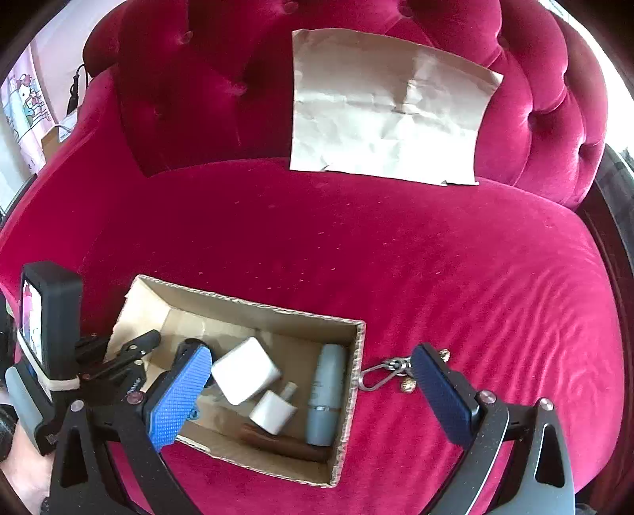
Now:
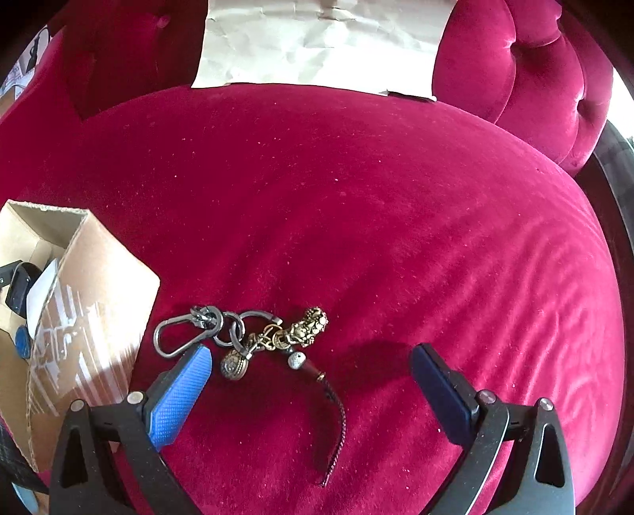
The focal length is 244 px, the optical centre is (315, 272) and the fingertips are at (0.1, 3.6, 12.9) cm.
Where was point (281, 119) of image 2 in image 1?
[388, 217]
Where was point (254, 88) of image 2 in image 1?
[351, 179]
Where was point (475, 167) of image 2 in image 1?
[506, 243]
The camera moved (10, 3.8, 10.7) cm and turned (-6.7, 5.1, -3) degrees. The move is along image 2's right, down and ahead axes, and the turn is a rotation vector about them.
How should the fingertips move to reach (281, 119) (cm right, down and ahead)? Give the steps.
Match in image 1: (388, 217)
Lens distortion: too large to triangulate
Depth ≈ 18.0 cm
Right of the camera ≈ -2.9 cm
Down from the camera ≈ -13.2 cm
Offset = (right, down, depth) − fingertips = (-2.9, -13.2, 18.0) − (0.1, 3.6, 12.9) = (-3.0, -16.8, 5.1) cm
Is that point where the fingertips would close? no
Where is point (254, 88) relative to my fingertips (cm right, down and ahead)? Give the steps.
Match in image 1: (351, 179)
Lens distortion: too large to triangulate
Depth ≈ 21.0 cm
Right of the camera ≈ -6.9 cm
Down from the camera ≈ -20.7 cm
Offset = (right, down, depth) − fingertips = (-6.9, -20.7, 21.0) − (0.1, 3.6, 12.9) = (-7.0, -24.3, 8.1) cm
Is that point where the fingertips would close? no
